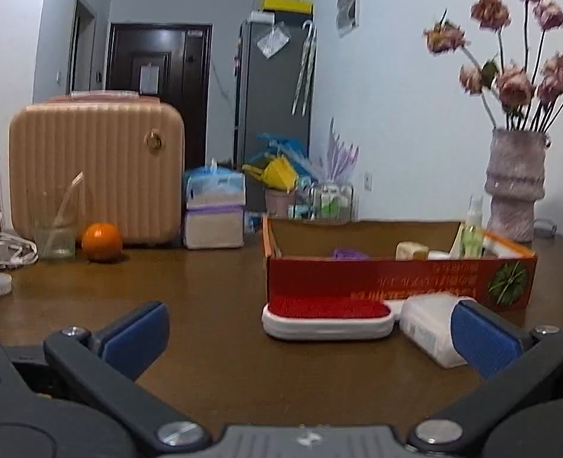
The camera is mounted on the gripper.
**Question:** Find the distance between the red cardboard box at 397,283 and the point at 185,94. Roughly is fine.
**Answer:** Around 4633mm.

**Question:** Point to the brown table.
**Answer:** 207,292

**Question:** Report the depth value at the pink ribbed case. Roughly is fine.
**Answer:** Around 656mm.

